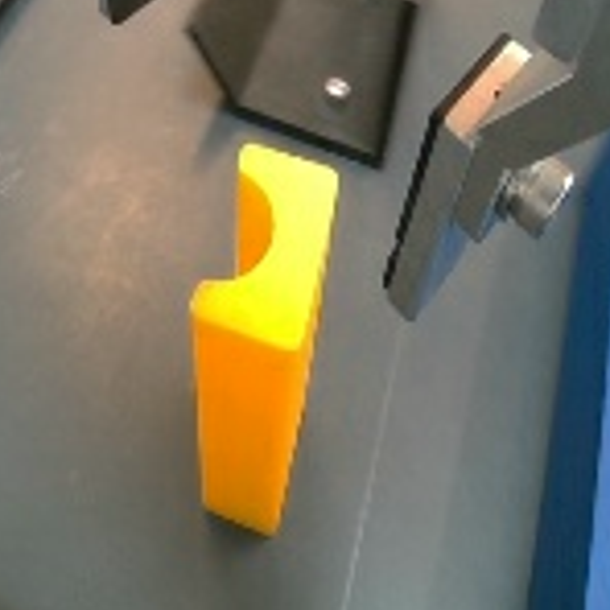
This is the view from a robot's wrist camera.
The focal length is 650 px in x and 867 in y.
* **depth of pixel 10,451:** 24.3 centimeters
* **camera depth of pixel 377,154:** 32.0 centimeters
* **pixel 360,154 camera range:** 32.3 centimeters
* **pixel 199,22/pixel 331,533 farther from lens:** Pixel 199,22
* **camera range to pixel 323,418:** 26.6 centimeters
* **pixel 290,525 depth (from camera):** 24.6 centimeters
